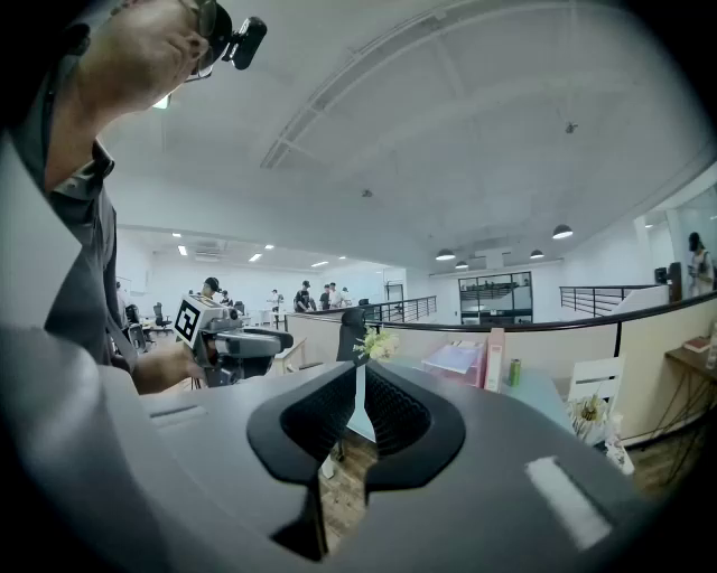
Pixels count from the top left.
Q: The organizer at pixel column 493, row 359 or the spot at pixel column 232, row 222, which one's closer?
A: the organizer at pixel column 493, row 359
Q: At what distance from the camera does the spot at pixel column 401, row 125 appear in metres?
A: 1.92 m
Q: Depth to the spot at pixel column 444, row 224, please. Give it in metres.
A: 4.66 m
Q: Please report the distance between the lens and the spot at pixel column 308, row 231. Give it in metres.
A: 3.00 m
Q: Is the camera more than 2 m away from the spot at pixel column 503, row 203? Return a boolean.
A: true
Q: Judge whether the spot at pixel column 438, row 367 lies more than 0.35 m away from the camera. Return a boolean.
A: true
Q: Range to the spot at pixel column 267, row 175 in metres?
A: 2.38 m
